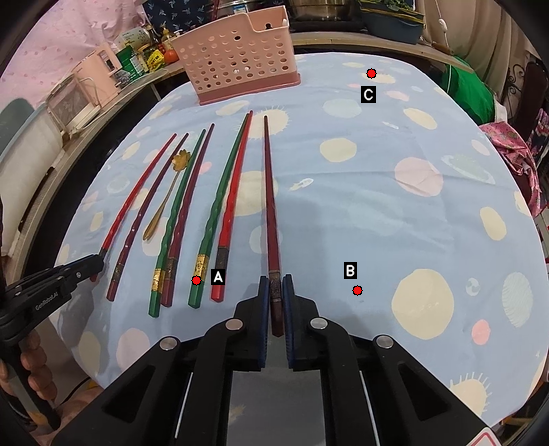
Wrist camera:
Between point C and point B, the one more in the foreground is point B.
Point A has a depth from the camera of 142 mm.
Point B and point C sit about 382 mm from each other.
